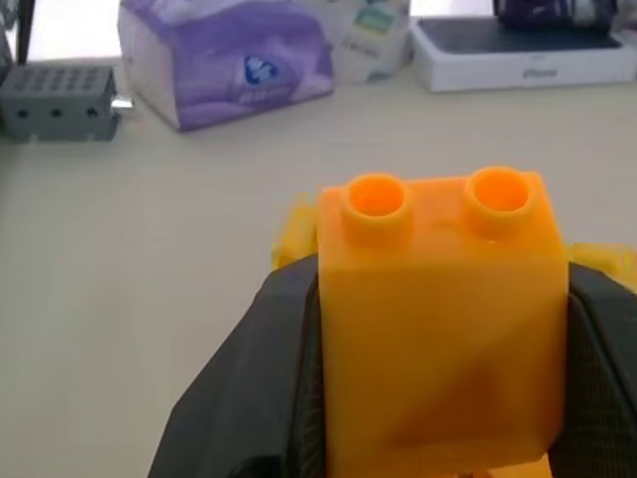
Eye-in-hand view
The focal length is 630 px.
<question>How far should the jaws open to grab the block at x=437, y=311?</question>
<answer>3.1 centimetres.</answer>
<question>What's the camera depth reading for the block at x=437, y=311?</question>
<answer>7.8 centimetres.</answer>
